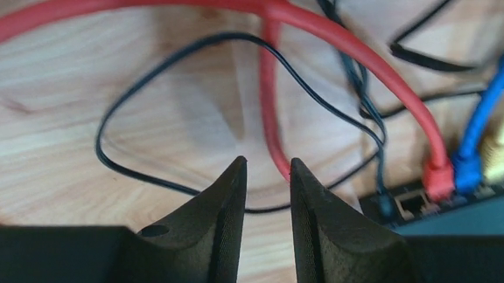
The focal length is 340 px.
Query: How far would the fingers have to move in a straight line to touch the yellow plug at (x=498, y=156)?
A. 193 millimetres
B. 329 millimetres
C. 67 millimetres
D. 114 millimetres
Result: D
